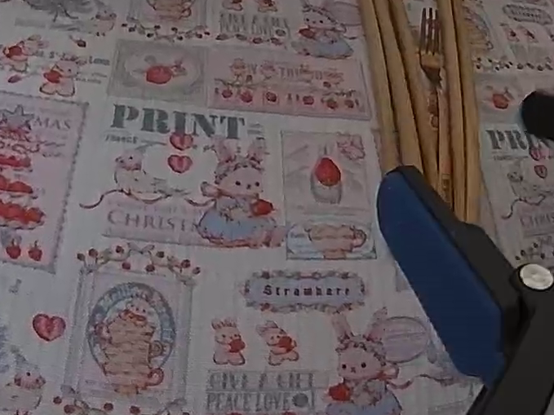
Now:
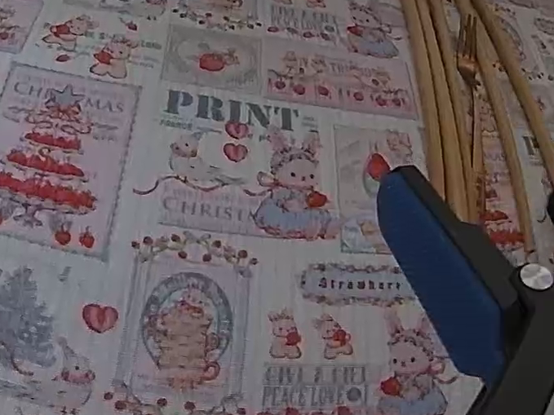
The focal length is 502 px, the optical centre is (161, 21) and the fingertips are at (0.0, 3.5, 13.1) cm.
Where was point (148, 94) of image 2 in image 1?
[94, 111]
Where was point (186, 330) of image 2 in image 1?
[130, 338]
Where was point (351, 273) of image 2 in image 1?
[297, 280]
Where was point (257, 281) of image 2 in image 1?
[200, 290]
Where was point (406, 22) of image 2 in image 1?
[362, 20]
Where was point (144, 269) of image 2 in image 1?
[89, 280]
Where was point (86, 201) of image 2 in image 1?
[35, 217]
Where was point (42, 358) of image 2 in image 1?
out of view
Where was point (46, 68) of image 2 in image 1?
out of view
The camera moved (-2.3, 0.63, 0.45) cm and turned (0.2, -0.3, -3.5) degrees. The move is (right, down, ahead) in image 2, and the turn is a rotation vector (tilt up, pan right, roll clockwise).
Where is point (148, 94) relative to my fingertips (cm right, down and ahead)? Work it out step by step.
Match in image 1: (94, 111)
Lens distortion: small
Corrected for the turn = (94, 111) rotated by (-0.2, 0.3, 3.5) degrees = (91, 109)
Parallax in x = 91 - 148 = -57 px
Pixels from centre = 91 - 161 = -70 px
Depth = (focal length * move right - pixels from centre * move ahead) / parallax = (502 * (-2.3) - (-70) * 0.45) / (-57) = (-1154.6 - (-31.5)) / (-57) = -1123.1 / (-57) = 19.7 cm
Right of the camera = (x - centre x) * depth / focal length = (148 - 161) * 19.7 / 502 = -0.5 cm
Down from the camera = (y - centre y) * depth / focal length = (94 - 21) * 19.7 / 502 = 2.9 cm
Offset = (right, down, depth) - fingertips = (-0.5, 2.9, 19.7) - (0.0, 3.5, 13.1) = (-0.5, -0.6, 6.6) cm
Between the fingers? no
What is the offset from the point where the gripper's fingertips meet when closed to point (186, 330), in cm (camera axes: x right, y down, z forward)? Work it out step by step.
Match in image 1: (130, 338)
Lens distortion: too large to triangulate
Depth: about 13.2 cm
Right of the camera: about 0.8 cm
Down from the camera: about 9.4 cm
Offset = (right, down, depth) - fingertips = (0.8, 9.4, 13.2) - (0.0, 3.5, 13.1) = (0.8, 5.9, 0.1) cm
Between the fingers? no
